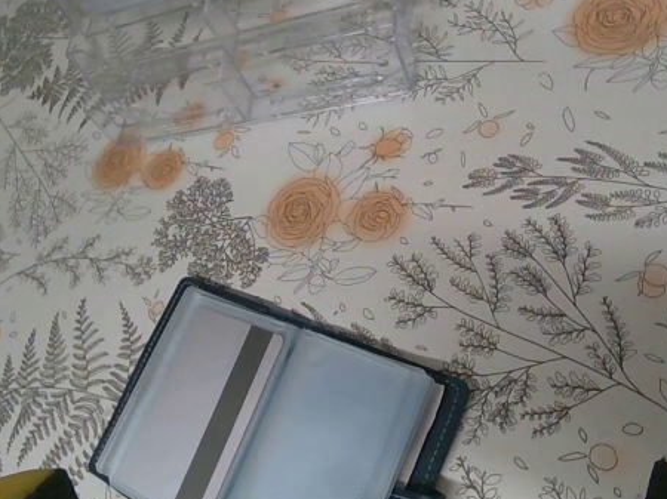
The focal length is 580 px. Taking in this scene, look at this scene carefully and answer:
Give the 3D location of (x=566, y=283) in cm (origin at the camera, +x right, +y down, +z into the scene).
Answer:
(9.1, 1.3, 22.1)

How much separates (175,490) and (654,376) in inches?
7.64

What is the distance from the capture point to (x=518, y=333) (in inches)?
8.69

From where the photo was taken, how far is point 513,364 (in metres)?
0.217

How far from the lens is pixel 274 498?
222 millimetres

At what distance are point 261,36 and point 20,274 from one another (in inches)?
8.27

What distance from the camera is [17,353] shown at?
0.336 meters

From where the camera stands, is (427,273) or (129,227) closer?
(427,273)

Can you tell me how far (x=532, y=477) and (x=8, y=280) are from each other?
0.327 meters

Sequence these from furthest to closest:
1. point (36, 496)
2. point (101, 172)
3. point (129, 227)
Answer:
point (101, 172) > point (129, 227) > point (36, 496)

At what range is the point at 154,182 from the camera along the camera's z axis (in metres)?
0.347

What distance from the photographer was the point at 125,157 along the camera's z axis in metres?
0.369

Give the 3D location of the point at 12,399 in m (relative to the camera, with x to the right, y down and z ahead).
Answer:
(-0.178, 0.083, 0.322)

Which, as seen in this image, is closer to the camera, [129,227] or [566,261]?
[566,261]

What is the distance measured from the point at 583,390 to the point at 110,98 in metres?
0.349

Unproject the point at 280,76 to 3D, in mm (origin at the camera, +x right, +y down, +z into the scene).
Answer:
(-30, -100, 339)

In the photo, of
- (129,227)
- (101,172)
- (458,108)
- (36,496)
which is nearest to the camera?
(36,496)

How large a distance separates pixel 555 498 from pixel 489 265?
92 millimetres

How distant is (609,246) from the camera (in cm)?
22.0

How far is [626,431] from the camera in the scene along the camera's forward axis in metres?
0.191

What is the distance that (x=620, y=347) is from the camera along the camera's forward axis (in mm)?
203

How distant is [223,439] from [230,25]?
0.772ft
